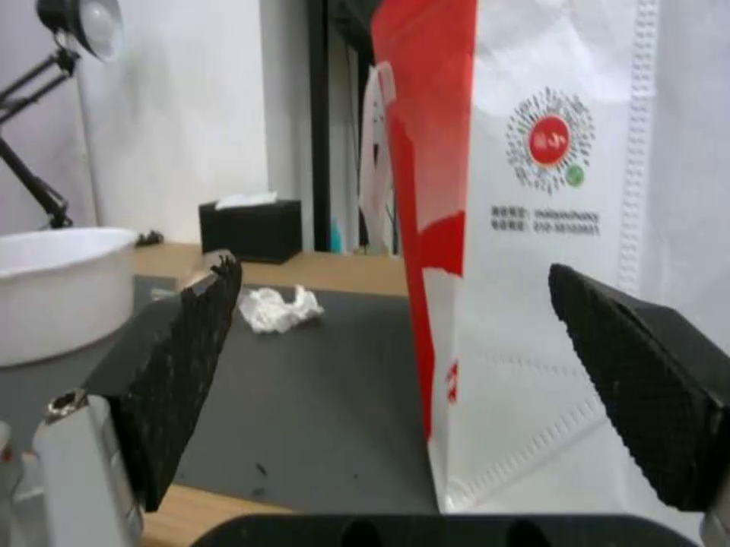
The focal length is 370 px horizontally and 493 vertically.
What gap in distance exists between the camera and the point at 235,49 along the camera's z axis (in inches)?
34.47

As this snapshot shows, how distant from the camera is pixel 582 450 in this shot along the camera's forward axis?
0.213m

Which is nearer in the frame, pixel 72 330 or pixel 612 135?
pixel 612 135

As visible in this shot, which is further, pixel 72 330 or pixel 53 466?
pixel 72 330

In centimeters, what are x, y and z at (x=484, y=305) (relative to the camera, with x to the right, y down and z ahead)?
(7.2, 1.5, 22.6)

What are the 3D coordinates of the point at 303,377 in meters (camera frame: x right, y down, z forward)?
(-0.071, 0.090, 0.414)

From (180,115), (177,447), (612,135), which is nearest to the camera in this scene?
(177,447)

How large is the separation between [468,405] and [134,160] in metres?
1.102

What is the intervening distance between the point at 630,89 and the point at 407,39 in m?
0.132

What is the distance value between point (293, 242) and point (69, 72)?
1.902 ft

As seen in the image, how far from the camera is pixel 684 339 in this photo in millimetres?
84

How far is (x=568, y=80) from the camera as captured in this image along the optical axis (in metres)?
0.197

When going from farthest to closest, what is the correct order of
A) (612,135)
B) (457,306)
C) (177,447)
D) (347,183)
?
(347,183) > (457,306) > (612,135) > (177,447)

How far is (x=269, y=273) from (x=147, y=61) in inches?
22.57

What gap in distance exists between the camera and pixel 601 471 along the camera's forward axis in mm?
211

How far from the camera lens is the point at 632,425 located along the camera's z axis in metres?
0.088

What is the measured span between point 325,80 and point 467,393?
877mm

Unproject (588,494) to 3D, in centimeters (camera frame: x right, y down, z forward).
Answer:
(13.0, 9.8, 21.5)

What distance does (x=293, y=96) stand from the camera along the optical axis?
1041 mm

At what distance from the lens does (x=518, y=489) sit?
0.228 m

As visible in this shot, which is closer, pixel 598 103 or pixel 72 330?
pixel 598 103

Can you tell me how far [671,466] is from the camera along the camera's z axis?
0.078 m

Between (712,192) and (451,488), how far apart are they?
0.622ft
